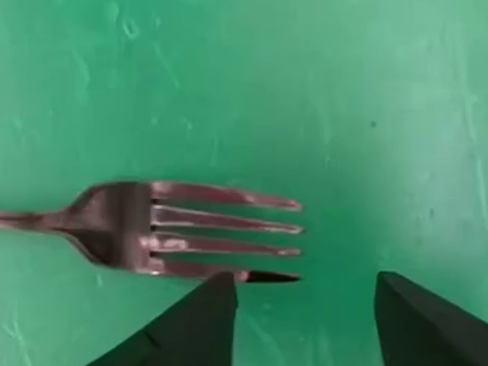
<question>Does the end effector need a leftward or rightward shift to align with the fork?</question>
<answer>left</answer>
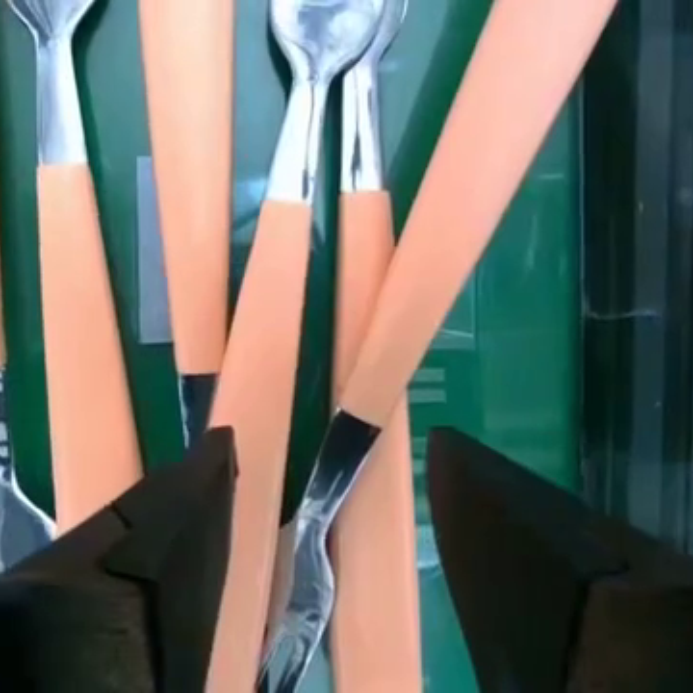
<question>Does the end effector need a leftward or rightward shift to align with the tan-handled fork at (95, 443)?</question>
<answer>left</answer>
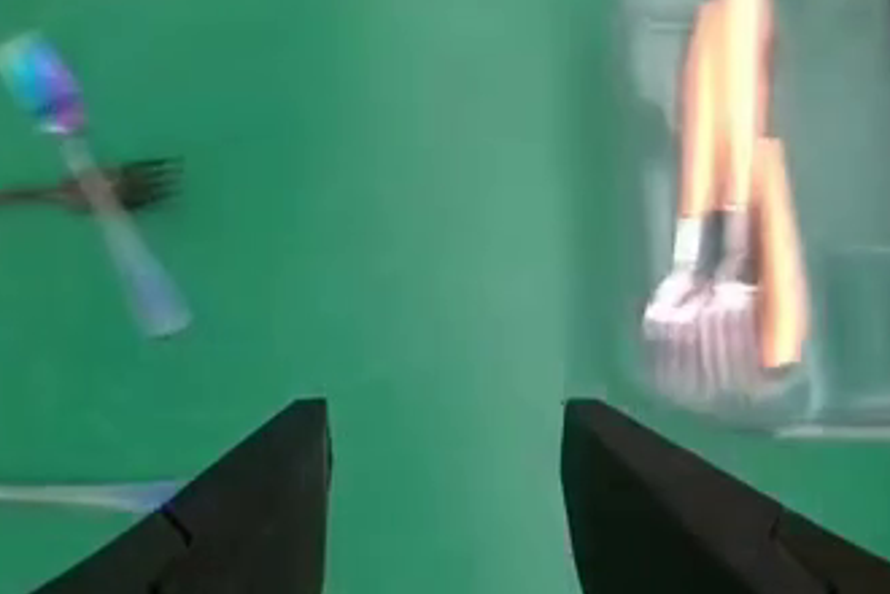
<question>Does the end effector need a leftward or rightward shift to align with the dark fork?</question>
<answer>left</answer>
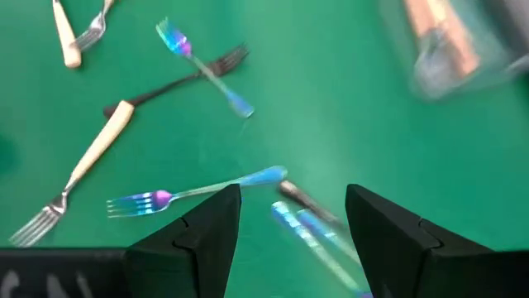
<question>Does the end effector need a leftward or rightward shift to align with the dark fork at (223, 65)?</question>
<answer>left</answer>
